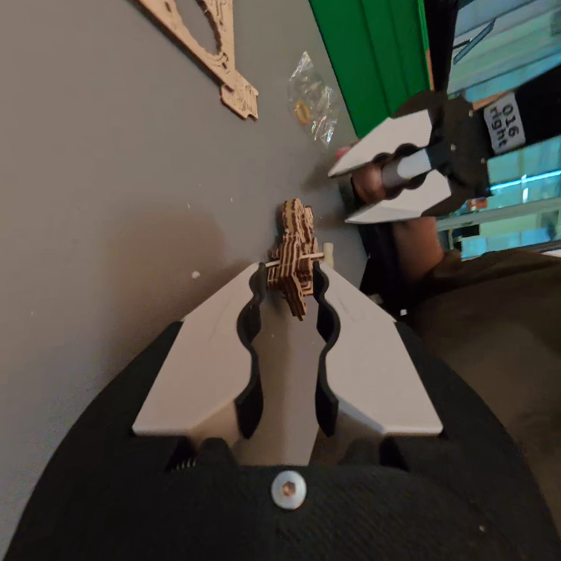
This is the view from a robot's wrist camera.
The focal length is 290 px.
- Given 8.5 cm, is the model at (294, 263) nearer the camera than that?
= Nope
